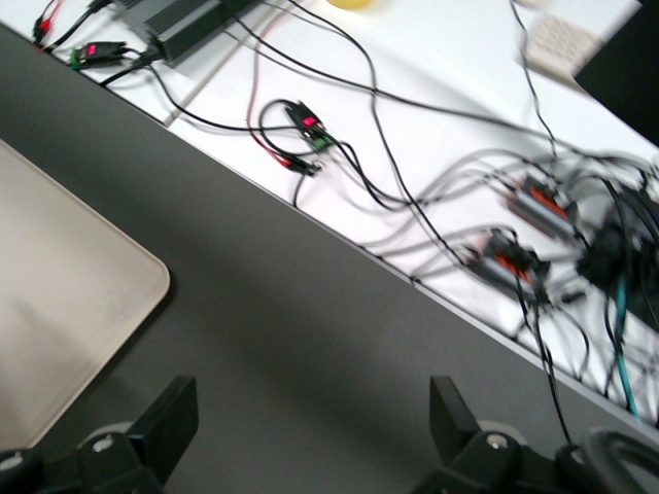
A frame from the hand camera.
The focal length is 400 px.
<question>Distance of the spot at column 376, row 428 from the lens? Answer in inches.</question>
<answer>19.0 in</answer>
<question>Where along the depth axis is the tabletop near column 310, row 329, counting from the camera? Answer in inches.</question>
<answer>20.1 in</answer>
<question>Check whether the distance from the camera to the spot at column 147, row 422 exceeds 2 in.</question>
<answer>yes</answer>
<question>When you look at this photo, can you tell me which of the two, the tray near column 62, row 310 or the spot at column 459, row 228, is positioned farther away from the camera that took it?</question>
<answer>the spot at column 459, row 228</answer>
